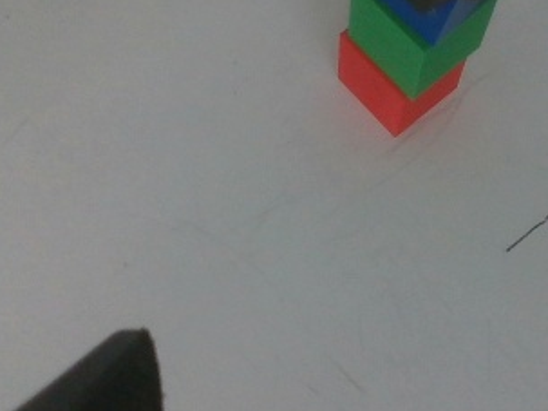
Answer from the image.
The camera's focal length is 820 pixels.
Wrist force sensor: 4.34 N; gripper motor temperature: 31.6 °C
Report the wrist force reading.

The wrist force sensor reads 4.34 N.

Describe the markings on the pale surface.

It has faint grey scuffs, a few tiny specks and a short dark line near the right edge.

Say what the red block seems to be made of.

Painted wood or plastic

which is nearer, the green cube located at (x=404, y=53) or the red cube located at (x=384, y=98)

The green cube.

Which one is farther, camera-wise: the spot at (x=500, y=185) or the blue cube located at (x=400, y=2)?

The spot at (x=500, y=185).

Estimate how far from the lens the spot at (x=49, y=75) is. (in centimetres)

49.2 centimetres.

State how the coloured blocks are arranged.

Stacked in a tower

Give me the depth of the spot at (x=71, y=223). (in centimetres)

45.5 centimetres.

